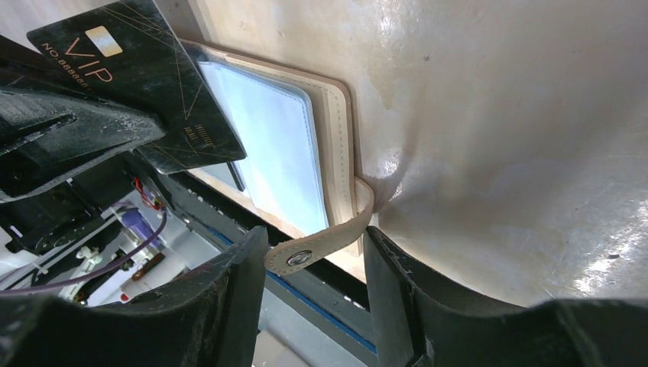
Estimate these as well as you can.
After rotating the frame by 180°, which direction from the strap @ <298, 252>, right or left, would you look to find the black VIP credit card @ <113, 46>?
Right
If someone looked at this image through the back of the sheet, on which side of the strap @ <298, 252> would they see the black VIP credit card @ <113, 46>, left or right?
Right
